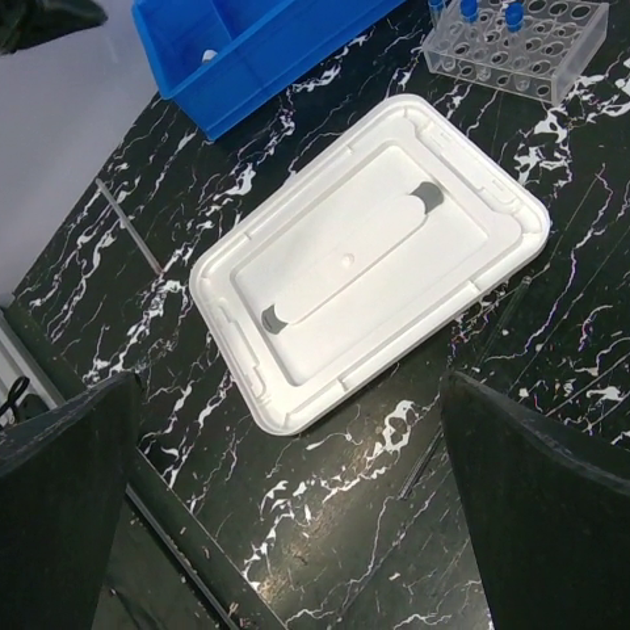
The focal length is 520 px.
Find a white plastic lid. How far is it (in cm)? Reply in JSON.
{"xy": [402, 223], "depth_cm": 46.2}
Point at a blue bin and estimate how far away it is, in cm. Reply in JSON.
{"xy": [268, 42], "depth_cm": 52.8}
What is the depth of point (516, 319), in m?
0.397
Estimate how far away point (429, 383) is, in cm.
41.1
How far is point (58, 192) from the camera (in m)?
0.701
